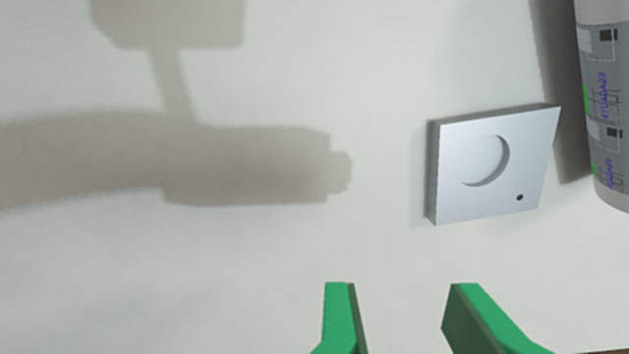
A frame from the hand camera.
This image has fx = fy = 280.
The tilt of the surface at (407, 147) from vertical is 90°.
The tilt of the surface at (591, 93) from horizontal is 69°.
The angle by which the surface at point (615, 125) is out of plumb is 4°.
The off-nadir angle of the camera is 24°.
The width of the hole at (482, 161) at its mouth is 4cm.
